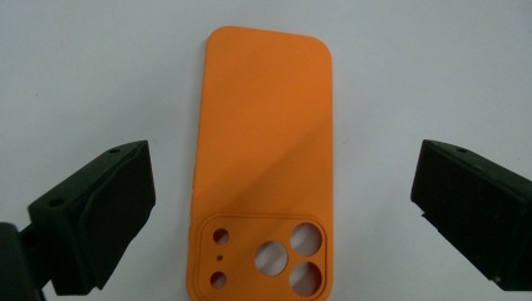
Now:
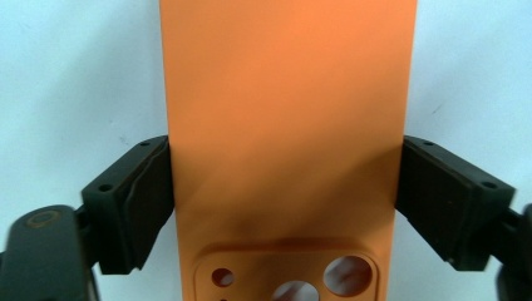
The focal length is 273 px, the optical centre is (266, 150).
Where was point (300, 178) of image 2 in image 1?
[268, 167]
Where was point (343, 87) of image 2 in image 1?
[293, 117]
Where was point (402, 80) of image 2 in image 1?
[323, 117]
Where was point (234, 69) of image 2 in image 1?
[234, 101]
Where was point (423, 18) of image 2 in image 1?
[334, 93]
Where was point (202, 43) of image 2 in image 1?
[219, 86]
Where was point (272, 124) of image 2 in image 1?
[253, 133]
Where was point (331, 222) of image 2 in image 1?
[287, 198]
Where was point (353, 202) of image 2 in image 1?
[300, 185]
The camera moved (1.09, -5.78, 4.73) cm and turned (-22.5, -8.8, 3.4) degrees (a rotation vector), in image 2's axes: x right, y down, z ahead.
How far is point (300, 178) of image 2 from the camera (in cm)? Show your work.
Same point in image 1: (268, 167)
Lens distortion: small
Corrected for the turn = (268, 167) rotated by (22.5, 8.8, -3.4) degrees = (310, 54)
Shift in y = 54 - 178 = -124 px
Pixels from centre = 54 - 150 = -96 px
Depth = (focal length * move down - pixels from centre * move ahead) / shift = (273 * (-5.78) - (-96) * 4.73) / (-124) = (-1577.94 - (-454.08)) / (-124) = -1123.86 / (-124) = 9.1 cm
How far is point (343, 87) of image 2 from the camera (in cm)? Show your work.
Same point in image 1: (293, 117)
Lens distortion: small
Corrected for the turn = (293, 117) rotated by (22.5, 8.8, -3.4) degrees = (338, -10)
Shift in y = -10 - 87 = -97 px
Pixels from centre = -10 - 150 = -160 px
Depth = (focal length * move down - pixels from centre * move ahead) / shift = (273 * (-5.78) - (-160) * 4.73) / (-97) = (-1577.94 - (-756.8)) / (-97) = -821.14 / (-97) = 8.5 cm
